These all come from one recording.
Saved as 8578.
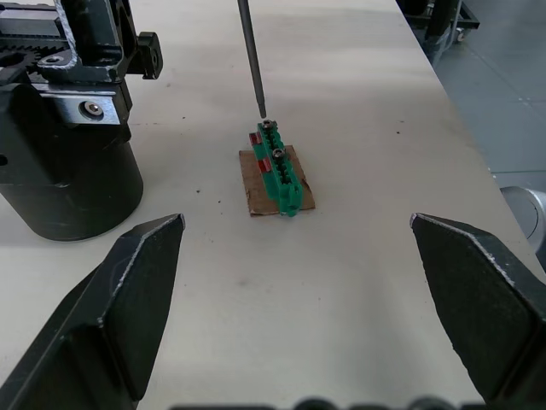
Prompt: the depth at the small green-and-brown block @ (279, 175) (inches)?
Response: 5.4 in

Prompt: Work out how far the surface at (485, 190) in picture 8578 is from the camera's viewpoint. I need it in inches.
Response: 6.0 in

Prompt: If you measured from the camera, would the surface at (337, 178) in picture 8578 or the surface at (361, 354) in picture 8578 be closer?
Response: the surface at (361, 354) in picture 8578

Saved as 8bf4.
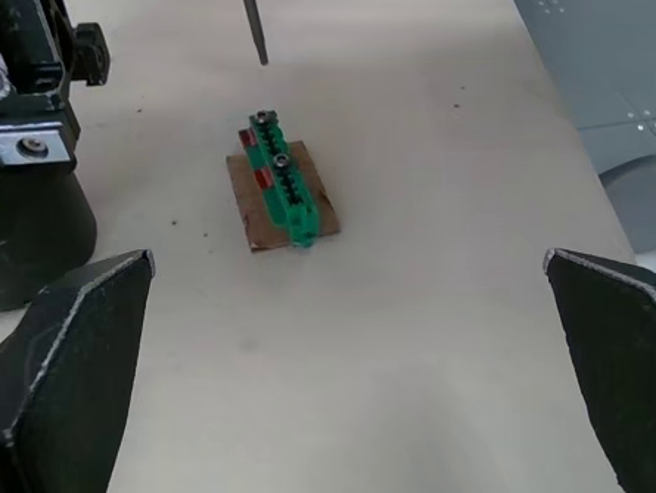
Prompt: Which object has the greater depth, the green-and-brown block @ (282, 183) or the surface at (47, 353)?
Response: the green-and-brown block @ (282, 183)

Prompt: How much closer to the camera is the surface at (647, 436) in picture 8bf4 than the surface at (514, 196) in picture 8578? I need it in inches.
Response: 8.2 in

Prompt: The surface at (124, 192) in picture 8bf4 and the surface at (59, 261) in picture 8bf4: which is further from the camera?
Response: the surface at (124, 192) in picture 8bf4

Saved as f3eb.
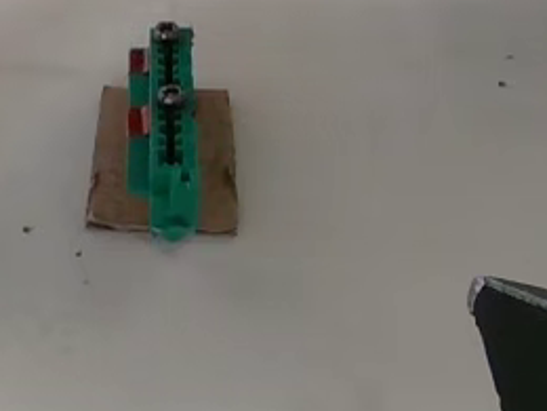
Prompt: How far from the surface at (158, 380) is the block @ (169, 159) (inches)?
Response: 1.6 in

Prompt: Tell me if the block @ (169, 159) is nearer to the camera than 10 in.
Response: yes

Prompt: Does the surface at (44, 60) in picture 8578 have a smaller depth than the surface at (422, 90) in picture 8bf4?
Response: yes

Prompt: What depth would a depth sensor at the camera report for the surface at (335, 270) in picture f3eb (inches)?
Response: 5.9 in

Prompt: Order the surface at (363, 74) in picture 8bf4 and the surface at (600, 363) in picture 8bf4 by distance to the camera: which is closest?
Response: the surface at (600, 363) in picture 8bf4

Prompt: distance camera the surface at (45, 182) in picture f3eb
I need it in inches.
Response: 6.2 in

